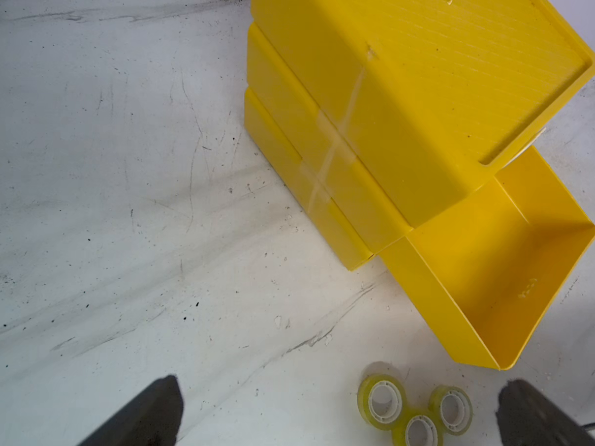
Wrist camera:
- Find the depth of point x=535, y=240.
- Approx. 13.5 in.
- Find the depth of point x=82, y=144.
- Approx. 14.7 in.
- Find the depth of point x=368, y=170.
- Approx. 9.3 in.
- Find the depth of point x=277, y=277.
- Approx. 14.2 in.
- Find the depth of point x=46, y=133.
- Approx. 14.6 in.
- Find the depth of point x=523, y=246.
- Approx. 13.3 in.
